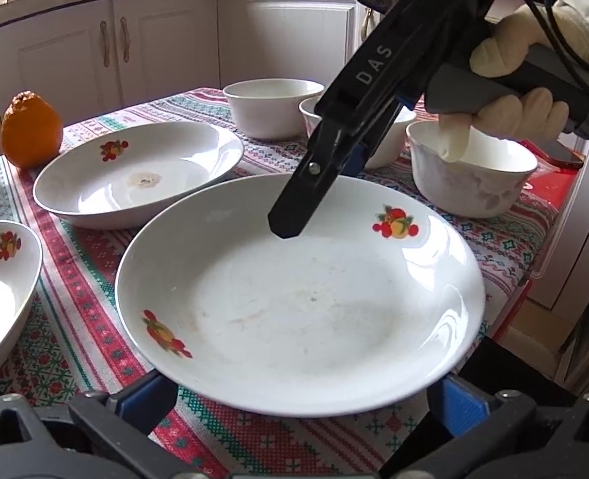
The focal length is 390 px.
1. Does the spot at pixel (426, 10) appear closer to the camera than the spot at pixel (337, 203) in this picture? Return JSON.
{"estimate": true}
2. what is distance of the spot at pixel (227, 345) to the camera
Give it in centimeters. Roughly is fine. Return JSON.
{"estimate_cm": 17}
3. Which object, the spot at pixel (192, 305) or the spot at pixel (174, 401), has more distance to the camera? Return JSON.
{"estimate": "spot at pixel (192, 305)"}
